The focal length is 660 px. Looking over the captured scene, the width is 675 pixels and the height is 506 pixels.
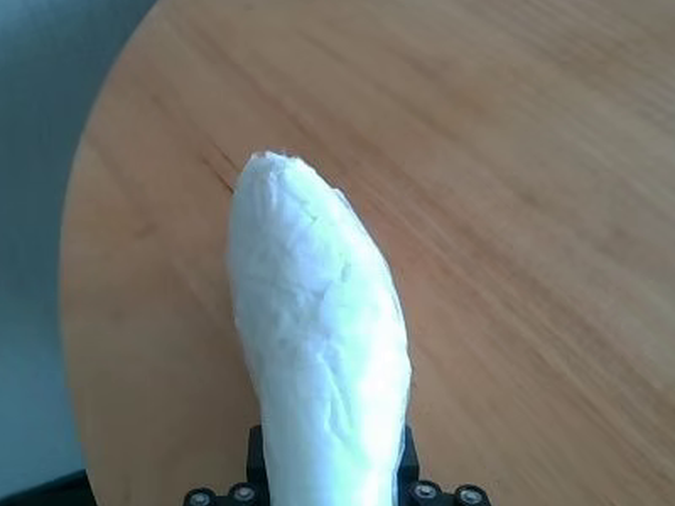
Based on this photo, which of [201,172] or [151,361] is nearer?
[151,361]

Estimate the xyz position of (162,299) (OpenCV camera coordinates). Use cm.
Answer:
(-6.1, 1.6, 22.7)

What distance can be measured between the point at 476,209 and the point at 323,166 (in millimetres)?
61

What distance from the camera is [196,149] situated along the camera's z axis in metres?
0.271

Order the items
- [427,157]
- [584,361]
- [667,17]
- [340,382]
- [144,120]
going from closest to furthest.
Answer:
[340,382]
[584,361]
[427,157]
[144,120]
[667,17]

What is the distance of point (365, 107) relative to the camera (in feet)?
0.922

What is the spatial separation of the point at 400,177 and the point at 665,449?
126 millimetres

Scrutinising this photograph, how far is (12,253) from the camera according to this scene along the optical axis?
0.556 m

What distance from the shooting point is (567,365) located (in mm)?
207

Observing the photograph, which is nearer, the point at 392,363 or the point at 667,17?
the point at 392,363

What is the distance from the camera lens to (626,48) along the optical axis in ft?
0.967

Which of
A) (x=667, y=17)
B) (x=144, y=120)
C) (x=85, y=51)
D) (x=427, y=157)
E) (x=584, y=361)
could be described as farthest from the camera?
(x=85, y=51)

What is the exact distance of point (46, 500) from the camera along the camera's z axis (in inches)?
36.57

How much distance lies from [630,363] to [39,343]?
60.3 cm

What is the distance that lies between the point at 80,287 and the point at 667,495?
195 millimetres

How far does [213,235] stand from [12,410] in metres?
0.611

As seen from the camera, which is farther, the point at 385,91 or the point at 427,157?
the point at 385,91

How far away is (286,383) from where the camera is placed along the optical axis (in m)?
0.150

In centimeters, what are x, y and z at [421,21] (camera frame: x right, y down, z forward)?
(3.9, -10.9, 31.4)

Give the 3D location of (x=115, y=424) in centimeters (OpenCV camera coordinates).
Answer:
(-6.9, 5.3, 20.0)

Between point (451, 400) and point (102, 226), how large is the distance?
144 mm

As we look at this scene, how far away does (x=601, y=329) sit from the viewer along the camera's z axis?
0.214m

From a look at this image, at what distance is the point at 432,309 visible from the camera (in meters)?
0.221
